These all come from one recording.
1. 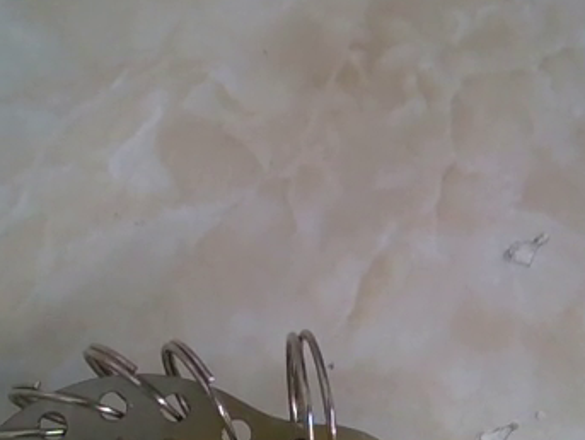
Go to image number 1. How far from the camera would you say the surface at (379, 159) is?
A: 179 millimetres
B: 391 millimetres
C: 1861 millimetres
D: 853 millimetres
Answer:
A
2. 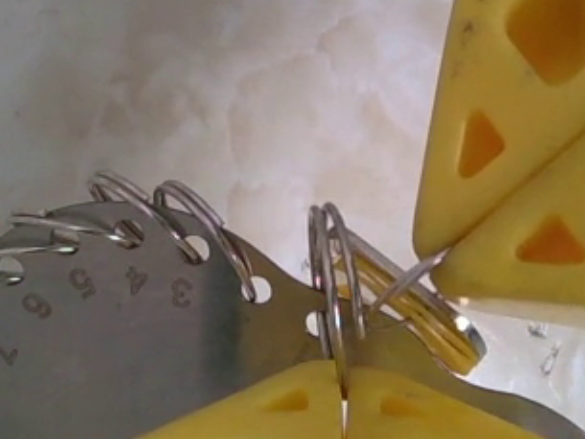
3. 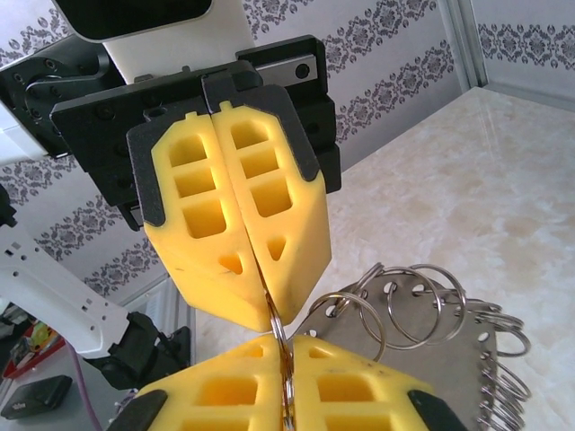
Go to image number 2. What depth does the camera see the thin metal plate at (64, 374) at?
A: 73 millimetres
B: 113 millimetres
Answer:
B
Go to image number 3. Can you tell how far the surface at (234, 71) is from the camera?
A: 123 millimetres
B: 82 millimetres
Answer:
A
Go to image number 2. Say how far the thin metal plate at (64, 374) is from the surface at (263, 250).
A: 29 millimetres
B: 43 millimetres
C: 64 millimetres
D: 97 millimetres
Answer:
D
